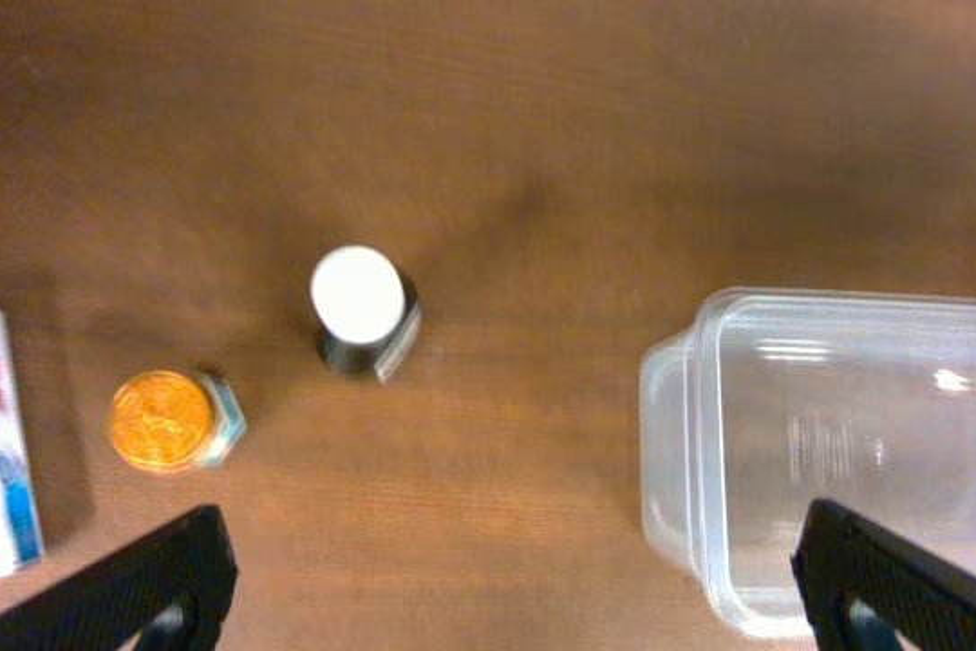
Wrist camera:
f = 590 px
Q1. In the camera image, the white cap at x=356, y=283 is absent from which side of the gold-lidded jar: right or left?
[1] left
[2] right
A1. [1] left

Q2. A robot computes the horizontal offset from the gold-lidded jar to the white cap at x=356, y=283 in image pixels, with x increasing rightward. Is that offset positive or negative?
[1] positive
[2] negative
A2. [1] positive

